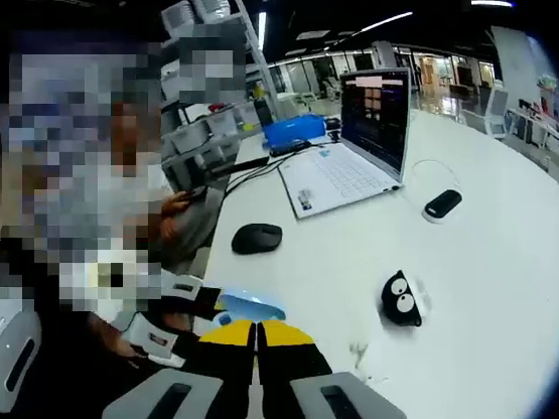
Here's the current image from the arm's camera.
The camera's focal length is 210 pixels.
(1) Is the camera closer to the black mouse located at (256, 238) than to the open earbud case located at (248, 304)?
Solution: no
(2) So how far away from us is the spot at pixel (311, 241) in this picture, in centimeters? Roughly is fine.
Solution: about 37 cm
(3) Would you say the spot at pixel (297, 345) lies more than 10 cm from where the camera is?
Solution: no
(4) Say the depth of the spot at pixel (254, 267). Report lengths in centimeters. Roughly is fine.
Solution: about 35 cm
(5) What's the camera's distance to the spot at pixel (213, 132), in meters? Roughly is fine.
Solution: about 1.89 m
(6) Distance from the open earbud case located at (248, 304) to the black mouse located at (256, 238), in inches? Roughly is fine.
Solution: about 10 in
